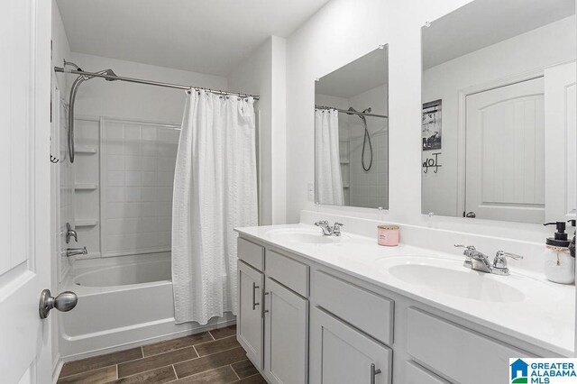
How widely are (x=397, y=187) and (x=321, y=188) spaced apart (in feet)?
2.25

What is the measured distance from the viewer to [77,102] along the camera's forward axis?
295cm

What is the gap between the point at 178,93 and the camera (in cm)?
343

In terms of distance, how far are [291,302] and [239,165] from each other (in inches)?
58.4

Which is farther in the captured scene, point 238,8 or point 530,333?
point 238,8

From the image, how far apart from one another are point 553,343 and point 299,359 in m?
1.05

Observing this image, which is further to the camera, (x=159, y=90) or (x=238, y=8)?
(x=159, y=90)

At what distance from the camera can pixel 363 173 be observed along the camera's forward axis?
1.88 meters

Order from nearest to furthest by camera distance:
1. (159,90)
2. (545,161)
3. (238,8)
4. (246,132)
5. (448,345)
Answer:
(448,345) < (545,161) < (238,8) < (246,132) < (159,90)

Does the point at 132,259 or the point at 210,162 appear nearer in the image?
the point at 210,162

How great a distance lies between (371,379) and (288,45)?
2.48m

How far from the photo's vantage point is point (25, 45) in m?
0.60

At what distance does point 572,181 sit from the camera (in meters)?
1.01

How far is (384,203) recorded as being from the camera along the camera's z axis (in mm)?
1728

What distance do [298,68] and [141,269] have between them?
251 centimetres

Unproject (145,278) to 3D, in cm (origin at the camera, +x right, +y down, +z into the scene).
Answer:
(-150, 91, 320)

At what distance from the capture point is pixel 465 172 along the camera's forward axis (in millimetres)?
1341

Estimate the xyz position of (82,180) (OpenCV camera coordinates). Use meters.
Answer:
(-2.00, -0.11, 2.96)

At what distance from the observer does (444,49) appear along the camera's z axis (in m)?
1.40

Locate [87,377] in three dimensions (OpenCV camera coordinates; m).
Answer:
(-1.28, 1.18, 1.94)

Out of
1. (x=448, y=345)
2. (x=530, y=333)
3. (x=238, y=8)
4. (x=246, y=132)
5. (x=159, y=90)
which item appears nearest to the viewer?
(x=530, y=333)

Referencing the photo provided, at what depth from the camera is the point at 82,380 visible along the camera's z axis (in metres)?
1.91

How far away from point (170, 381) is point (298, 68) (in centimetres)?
239
